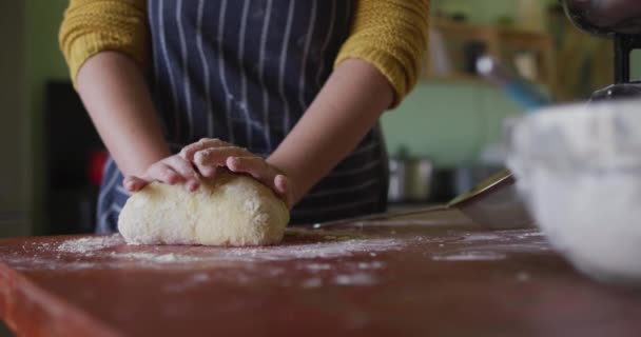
What is the depth value of the ball of dough at (205, 214)? Round it. ~5 feet
